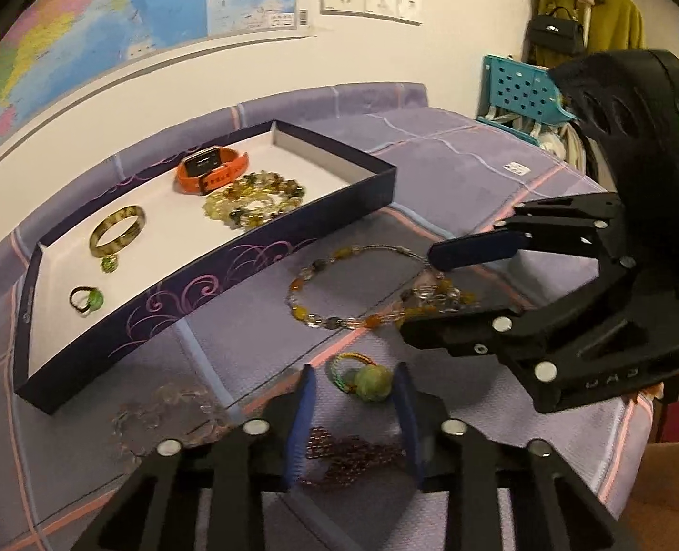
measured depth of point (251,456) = 6.4 centimeters
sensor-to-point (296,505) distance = 8.6 centimeters
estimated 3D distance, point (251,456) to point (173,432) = 7.1 centimeters
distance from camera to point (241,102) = 34.5 centimeters
